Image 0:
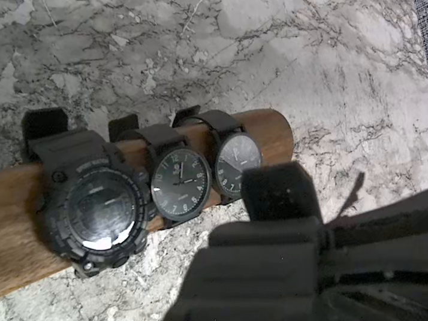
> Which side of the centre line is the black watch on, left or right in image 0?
left
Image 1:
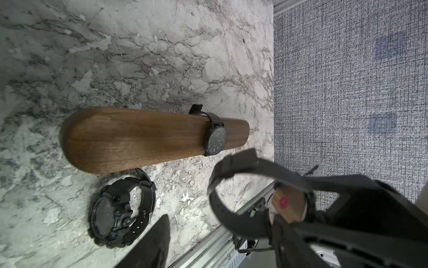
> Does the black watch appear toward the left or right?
left
